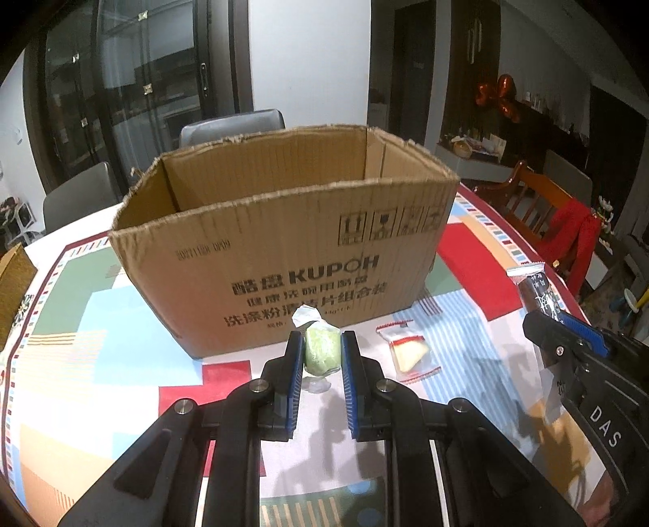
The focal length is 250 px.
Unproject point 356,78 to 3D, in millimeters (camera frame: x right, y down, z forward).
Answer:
(177, -989, 952)

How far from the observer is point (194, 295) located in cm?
14.7

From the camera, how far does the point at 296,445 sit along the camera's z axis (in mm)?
158

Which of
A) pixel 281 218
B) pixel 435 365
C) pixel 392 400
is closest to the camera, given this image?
pixel 392 400

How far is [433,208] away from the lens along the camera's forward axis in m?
0.152

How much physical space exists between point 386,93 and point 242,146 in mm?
3502

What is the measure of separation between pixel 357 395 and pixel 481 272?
0.299m

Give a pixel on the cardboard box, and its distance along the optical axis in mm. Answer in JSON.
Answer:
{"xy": [283, 243], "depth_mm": 139}

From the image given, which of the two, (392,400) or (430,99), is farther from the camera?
(430,99)

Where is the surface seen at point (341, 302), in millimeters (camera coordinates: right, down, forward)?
(16, 22, 199)

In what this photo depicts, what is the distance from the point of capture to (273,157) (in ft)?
0.765

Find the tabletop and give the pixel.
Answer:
(102,324)

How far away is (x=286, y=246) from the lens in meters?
0.141

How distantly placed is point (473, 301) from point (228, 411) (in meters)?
0.281

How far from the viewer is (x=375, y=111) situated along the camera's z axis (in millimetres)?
2756

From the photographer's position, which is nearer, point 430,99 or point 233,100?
point 233,100

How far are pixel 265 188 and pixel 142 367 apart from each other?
0.232 metres

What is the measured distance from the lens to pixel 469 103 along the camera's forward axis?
1.660 metres

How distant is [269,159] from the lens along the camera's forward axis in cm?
23.3
